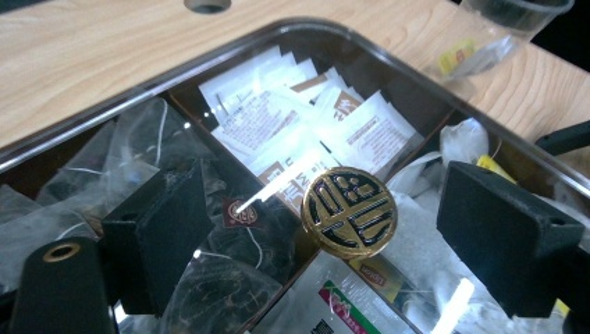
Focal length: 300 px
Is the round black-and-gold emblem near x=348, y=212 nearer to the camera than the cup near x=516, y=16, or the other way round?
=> The round black-and-gold emblem
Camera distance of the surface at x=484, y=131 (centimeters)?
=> 18 cm
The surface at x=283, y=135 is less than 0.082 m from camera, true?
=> Nope
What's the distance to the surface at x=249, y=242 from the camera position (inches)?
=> 6 in
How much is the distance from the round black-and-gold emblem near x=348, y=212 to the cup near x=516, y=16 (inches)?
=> 9 in
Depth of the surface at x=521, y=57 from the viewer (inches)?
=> 13 in
